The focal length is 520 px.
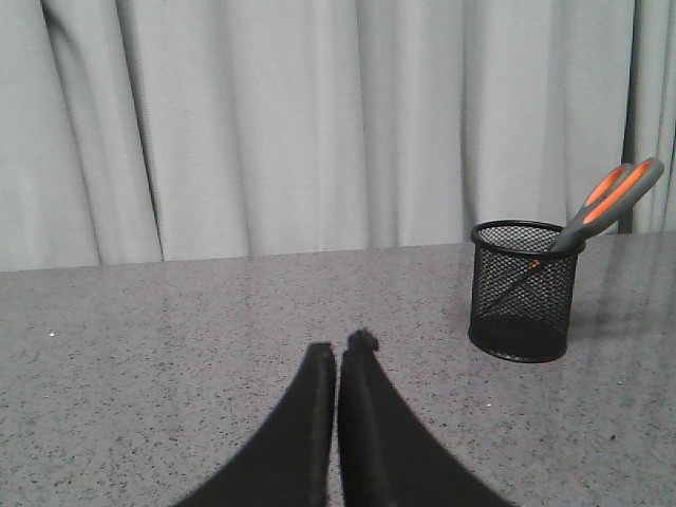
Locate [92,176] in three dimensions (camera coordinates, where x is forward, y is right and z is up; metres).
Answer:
(0.612, -0.287, 0.065)

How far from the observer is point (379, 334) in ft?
1.549

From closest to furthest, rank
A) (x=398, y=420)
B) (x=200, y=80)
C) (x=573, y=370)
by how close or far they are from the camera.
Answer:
1. (x=398, y=420)
2. (x=573, y=370)
3. (x=200, y=80)

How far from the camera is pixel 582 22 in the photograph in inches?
26.93

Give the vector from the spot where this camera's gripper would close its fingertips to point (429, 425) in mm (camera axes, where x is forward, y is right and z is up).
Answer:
(237, 62, -97)

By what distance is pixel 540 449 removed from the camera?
0.332 m

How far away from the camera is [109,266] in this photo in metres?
0.633

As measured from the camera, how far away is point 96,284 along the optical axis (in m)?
0.581

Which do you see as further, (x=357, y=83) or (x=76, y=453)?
(x=357, y=83)

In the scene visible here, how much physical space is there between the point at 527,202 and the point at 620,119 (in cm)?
18.0

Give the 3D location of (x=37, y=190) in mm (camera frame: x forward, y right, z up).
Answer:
(597, -342, 47)

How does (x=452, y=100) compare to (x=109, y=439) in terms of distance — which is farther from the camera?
(x=452, y=100)

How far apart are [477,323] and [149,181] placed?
41.4cm

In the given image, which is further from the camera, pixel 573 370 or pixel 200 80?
pixel 200 80

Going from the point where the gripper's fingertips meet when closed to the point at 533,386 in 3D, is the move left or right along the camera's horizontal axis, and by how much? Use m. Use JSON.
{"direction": "right", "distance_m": 0.148}

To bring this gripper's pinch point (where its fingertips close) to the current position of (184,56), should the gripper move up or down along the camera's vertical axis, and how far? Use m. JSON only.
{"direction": "up", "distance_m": 0.228}

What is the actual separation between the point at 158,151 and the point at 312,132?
18.1 centimetres

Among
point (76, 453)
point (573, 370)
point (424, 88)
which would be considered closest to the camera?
point (76, 453)

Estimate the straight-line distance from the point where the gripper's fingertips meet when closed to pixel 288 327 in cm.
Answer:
37.7

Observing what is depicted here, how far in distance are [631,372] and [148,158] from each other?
53.4cm

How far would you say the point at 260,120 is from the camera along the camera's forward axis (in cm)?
65.2

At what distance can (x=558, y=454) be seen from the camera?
0.327m

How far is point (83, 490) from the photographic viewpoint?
0.301 metres

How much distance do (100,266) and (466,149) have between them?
1.610 feet

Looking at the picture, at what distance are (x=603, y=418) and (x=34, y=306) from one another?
520mm

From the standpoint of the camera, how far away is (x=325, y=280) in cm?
59.0

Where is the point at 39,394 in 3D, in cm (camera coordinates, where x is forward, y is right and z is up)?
(38.9, -22.1, -12.0)
